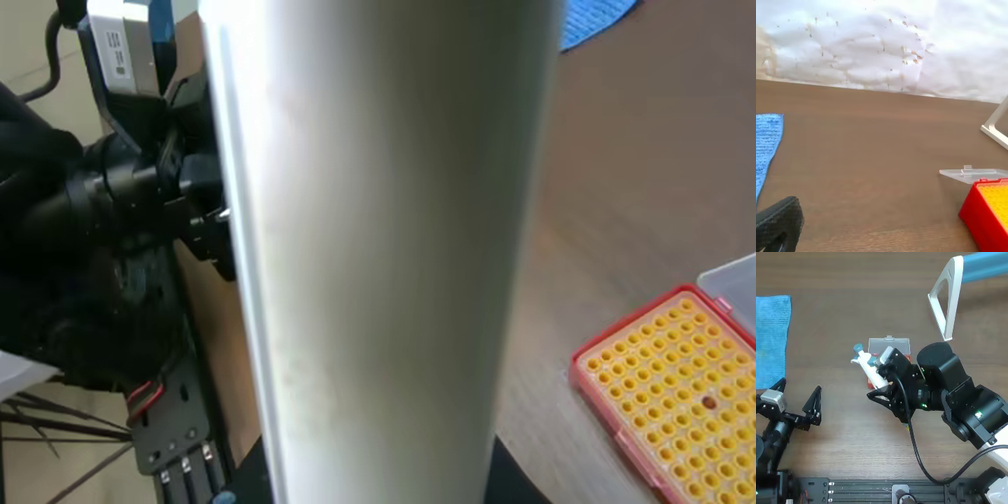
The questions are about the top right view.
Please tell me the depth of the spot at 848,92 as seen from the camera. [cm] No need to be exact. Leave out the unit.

58

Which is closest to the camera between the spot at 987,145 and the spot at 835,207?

spot at 835,207

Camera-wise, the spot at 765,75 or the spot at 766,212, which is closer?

spot at 766,212

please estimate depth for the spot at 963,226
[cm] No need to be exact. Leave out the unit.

29

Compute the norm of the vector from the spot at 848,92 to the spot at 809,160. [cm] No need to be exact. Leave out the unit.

27

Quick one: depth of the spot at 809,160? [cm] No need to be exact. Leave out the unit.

35

